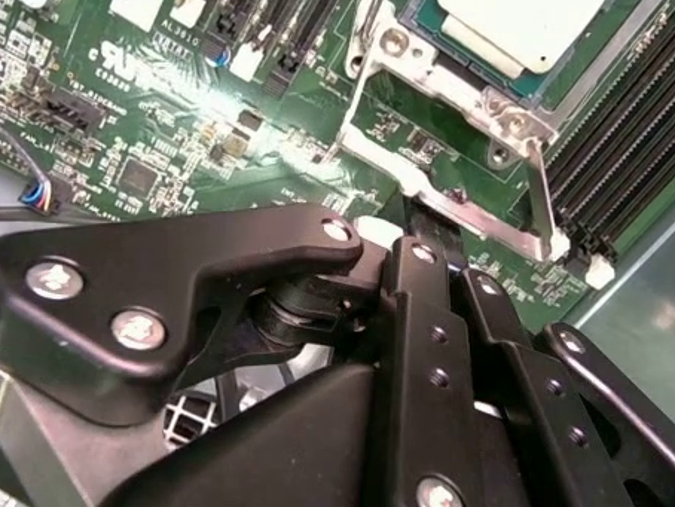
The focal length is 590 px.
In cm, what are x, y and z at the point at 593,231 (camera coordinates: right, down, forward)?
(9.0, -0.8, 20.2)

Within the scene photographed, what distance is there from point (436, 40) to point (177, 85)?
8.3cm

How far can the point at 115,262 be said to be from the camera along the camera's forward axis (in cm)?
8.1

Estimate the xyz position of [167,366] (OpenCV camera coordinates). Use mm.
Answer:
(-20, 13, 71)

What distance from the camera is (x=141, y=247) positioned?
0.086 metres

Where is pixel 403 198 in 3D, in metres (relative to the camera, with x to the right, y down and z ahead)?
(0.018, -0.015, 0.159)

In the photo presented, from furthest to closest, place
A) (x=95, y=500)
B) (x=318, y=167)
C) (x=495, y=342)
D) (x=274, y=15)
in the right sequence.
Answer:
(x=318, y=167), (x=274, y=15), (x=495, y=342), (x=95, y=500)

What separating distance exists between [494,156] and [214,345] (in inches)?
5.08

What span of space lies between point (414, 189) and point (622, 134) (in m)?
0.080

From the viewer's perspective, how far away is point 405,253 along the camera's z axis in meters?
0.123

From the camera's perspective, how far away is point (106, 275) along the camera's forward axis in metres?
0.078

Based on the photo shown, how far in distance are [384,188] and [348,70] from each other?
4.2 centimetres

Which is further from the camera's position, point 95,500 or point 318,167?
point 318,167

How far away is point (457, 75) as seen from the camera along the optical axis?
0.180 meters

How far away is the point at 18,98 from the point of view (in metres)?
0.194

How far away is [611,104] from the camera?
0.598ft

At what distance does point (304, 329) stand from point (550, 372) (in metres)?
0.046

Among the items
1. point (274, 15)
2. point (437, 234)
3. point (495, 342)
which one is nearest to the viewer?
point (495, 342)

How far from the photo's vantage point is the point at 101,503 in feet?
0.197

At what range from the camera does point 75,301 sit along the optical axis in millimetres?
72

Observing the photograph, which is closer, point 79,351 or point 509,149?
point 79,351

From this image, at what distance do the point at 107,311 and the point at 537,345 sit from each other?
0.283 ft

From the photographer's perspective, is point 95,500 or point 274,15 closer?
point 95,500
